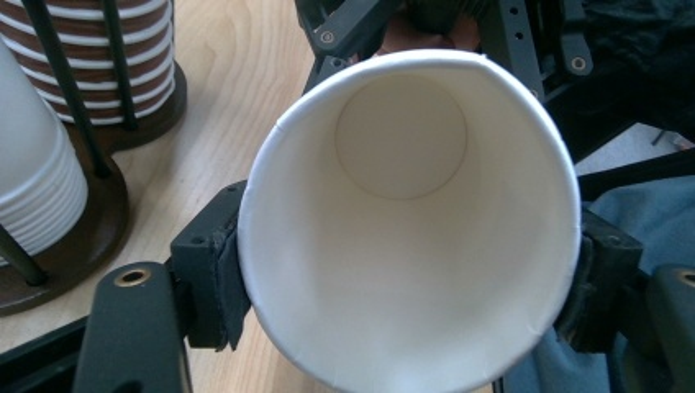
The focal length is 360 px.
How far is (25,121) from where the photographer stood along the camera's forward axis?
0.443ft

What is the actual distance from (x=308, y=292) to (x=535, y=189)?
0.05 metres

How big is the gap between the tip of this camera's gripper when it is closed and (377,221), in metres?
0.002

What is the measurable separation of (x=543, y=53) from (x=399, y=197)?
0.256ft

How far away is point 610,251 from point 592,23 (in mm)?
258

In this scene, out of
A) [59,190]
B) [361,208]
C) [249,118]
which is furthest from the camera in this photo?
[249,118]

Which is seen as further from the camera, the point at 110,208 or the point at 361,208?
the point at 110,208

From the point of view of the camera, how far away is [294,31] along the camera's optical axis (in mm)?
359

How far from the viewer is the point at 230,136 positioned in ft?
0.85

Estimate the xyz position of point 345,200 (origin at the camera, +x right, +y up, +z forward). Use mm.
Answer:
(0, -2, 112)

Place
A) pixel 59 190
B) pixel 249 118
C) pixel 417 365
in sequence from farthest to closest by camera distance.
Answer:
pixel 249 118 → pixel 59 190 → pixel 417 365

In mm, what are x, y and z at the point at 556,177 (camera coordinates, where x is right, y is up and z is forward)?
(37, 3, 63)

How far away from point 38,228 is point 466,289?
0.600ft

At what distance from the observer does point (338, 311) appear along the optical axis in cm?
8.3

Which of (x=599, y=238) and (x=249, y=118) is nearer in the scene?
(x=599, y=238)

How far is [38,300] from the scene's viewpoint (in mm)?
163

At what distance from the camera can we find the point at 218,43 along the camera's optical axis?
31.2cm

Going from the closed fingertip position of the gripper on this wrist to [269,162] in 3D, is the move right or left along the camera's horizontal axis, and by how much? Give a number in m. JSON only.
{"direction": "left", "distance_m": 0.024}

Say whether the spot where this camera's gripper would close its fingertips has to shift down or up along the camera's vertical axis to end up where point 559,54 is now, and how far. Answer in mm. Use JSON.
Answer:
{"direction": "up", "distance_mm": 58}

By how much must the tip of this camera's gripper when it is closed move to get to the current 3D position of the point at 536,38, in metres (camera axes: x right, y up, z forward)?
(0.063, 0.067, 0.023)

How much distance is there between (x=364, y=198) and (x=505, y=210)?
51 mm

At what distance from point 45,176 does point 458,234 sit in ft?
0.55

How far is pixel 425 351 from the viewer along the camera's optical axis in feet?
0.26

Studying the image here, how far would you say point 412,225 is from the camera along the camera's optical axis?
112mm

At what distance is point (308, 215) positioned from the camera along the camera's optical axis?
0.09m

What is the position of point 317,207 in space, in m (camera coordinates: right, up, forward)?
(-0.007, -0.003, 0.094)

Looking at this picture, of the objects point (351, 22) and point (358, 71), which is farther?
point (351, 22)
